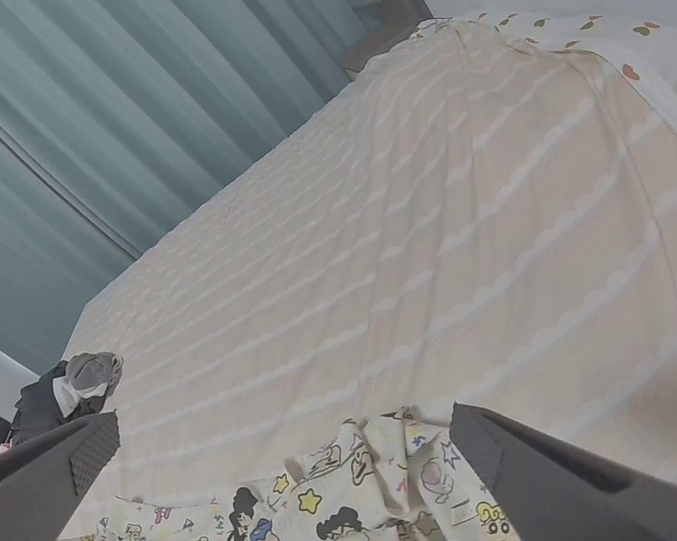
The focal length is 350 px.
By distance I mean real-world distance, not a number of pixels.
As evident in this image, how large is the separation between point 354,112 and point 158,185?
3.581 feet

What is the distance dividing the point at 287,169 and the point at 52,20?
123.0 cm

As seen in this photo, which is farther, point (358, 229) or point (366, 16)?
point (366, 16)

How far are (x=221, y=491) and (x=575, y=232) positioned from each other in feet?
1.691

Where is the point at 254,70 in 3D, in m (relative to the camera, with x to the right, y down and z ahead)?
(-0.328, -0.829, 1.298)

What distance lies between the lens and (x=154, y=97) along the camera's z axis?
1.251 metres

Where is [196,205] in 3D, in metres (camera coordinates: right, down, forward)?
(-0.685, -0.315, 1.599)

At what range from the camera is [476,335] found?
360 mm

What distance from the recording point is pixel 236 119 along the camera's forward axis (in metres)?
1.399

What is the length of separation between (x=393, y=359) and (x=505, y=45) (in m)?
0.533

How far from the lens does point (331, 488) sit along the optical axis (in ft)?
1.011

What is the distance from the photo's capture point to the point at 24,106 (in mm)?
1087

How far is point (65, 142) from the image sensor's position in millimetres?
1246

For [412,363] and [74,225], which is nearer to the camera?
[412,363]

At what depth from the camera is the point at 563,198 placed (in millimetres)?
342

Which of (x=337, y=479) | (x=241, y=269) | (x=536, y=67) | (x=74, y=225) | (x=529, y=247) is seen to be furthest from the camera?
(x=74, y=225)

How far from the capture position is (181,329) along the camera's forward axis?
76.7 centimetres

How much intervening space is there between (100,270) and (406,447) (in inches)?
75.92

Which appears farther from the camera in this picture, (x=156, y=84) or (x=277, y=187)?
(x=156, y=84)

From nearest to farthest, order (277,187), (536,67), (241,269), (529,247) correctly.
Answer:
1. (529,247)
2. (536,67)
3. (241,269)
4. (277,187)

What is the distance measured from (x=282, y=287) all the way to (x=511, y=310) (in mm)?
404

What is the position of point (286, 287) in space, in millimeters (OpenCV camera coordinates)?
(-93, 31, 634)

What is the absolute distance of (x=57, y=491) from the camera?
5.5cm
